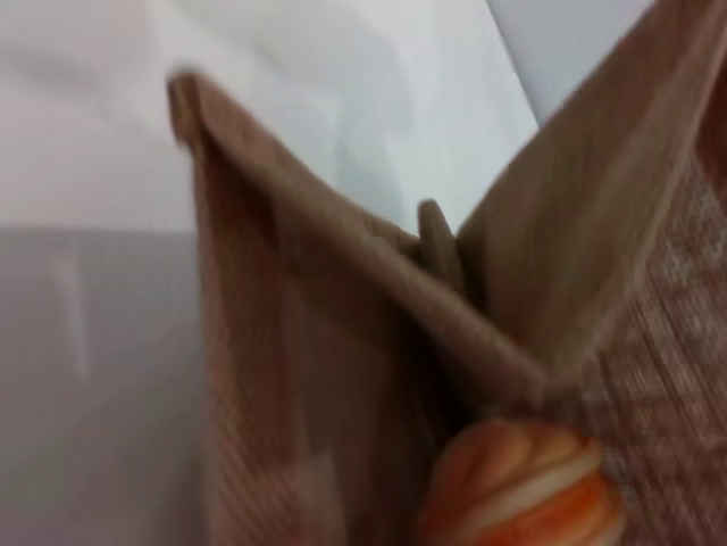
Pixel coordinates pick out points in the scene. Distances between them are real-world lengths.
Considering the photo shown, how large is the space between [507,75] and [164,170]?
39.7 centimetres

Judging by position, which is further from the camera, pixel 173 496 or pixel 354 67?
pixel 354 67

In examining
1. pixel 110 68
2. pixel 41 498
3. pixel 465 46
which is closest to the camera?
pixel 41 498

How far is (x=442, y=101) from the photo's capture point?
400 millimetres

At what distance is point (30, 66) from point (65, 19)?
0.065ft

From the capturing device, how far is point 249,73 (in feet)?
0.787

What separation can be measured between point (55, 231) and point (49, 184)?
0.011 meters

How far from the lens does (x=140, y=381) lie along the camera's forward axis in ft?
0.561

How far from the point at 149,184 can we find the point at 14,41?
0.151ft

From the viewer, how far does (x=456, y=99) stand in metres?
0.421

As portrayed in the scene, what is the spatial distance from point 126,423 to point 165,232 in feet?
0.174

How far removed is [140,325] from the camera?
0.175 metres

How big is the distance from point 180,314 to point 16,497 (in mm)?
62

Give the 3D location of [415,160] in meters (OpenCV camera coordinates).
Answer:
(0.022, -0.057, 0.345)

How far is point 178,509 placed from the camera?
17.2cm

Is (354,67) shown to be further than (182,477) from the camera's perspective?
Yes

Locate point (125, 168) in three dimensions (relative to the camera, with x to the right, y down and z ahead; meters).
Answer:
(-0.065, -0.028, 0.182)

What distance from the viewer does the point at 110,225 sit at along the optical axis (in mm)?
174

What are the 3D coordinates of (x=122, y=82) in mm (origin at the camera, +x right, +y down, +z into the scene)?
(-68, -52, 188)

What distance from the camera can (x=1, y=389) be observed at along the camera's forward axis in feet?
0.465

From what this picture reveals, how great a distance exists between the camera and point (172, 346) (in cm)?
18.2

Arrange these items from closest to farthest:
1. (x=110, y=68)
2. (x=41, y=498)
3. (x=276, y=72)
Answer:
1. (x=41, y=498)
2. (x=110, y=68)
3. (x=276, y=72)

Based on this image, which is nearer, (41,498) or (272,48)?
(41,498)
